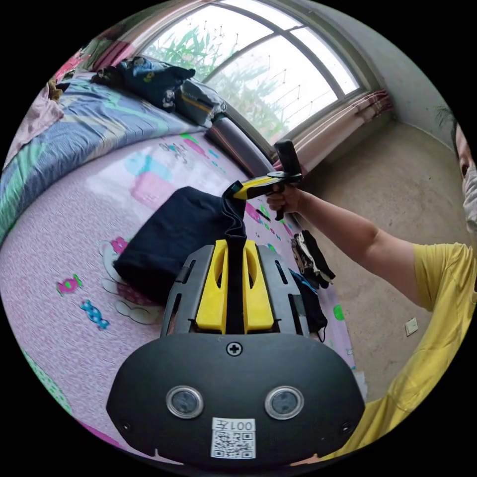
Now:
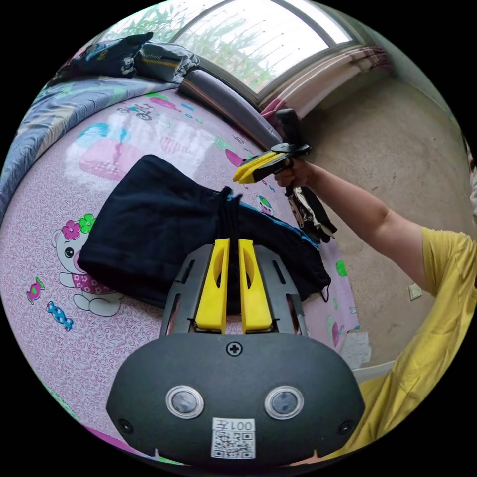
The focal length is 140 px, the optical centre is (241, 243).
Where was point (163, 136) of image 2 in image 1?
[196, 182]
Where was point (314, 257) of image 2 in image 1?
[313, 300]
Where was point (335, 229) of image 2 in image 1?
[333, 276]
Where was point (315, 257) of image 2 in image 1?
[313, 300]
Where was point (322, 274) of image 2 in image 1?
[319, 316]
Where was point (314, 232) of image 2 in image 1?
[313, 278]
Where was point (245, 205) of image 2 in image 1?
hidden
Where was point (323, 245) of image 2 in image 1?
[322, 291]
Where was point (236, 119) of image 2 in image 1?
[252, 170]
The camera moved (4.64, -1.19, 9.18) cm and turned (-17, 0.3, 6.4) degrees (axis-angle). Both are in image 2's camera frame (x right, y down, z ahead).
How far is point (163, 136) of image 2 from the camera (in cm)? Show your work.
Same point in image 1: (196, 182)
Lens distortion: too large to triangulate
Depth ≈ 37.6 cm
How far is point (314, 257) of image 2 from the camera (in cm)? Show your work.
Same point in image 1: (313, 300)
Lens distortion: too large to triangulate
Depth ≈ 67.2 cm
